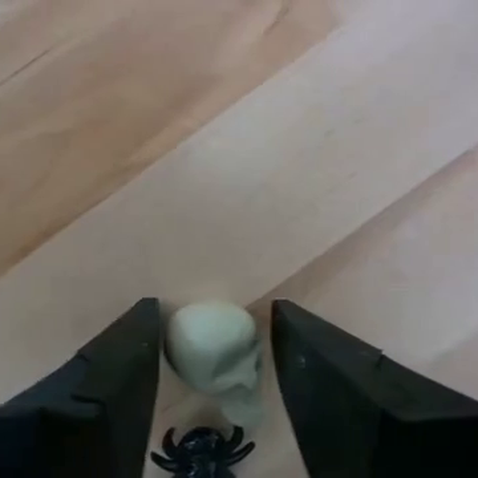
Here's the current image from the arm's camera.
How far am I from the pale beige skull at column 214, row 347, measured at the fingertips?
Looks like 1.3 cm.
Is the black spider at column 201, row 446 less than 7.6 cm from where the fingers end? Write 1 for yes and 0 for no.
1
